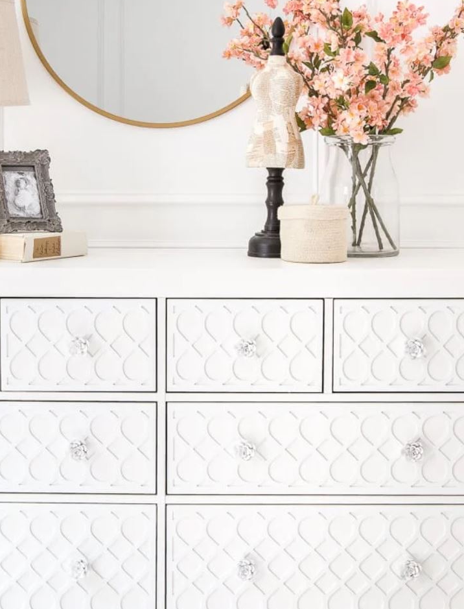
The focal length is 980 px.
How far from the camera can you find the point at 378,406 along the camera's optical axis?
2168mm

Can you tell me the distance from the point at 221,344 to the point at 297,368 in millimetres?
172

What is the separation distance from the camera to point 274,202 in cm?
238

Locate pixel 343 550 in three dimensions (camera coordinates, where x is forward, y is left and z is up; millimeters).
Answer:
(2192, -238, -529)

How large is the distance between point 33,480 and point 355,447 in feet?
2.30

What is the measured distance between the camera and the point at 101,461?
2.14m

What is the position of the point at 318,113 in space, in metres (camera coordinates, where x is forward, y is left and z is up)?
(2.27, -0.20, 0.44)

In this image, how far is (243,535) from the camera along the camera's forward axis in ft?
7.13

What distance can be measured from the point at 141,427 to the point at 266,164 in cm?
70

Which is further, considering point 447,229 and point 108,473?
point 447,229

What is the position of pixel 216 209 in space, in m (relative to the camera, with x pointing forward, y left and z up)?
(2.58, 0.04, 0.25)

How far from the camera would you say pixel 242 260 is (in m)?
2.29

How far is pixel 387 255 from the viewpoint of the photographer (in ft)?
7.76

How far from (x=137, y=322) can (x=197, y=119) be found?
68 centimetres

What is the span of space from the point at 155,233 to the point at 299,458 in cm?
75

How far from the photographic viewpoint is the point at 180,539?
2.17 m

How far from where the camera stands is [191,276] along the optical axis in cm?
209

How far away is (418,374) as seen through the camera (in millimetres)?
2165

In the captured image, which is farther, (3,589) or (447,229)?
(447,229)

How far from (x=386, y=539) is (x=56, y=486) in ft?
2.37
